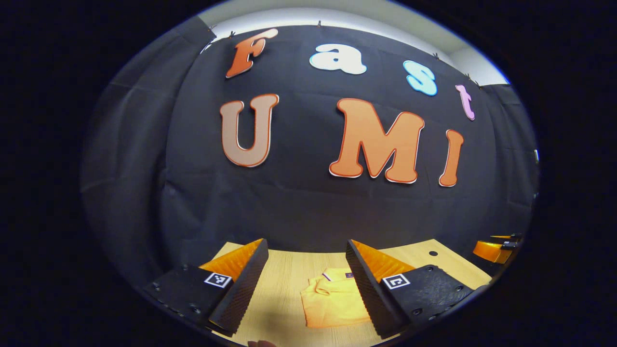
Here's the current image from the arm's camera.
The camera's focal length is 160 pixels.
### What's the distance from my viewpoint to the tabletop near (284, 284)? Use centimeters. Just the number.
38.1

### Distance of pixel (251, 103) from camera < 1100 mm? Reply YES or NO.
YES

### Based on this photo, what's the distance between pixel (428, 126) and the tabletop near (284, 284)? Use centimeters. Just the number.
88.4

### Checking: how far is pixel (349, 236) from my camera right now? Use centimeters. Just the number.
55.3

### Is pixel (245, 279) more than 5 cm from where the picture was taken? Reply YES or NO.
YES

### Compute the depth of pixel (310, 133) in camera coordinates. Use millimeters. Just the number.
506

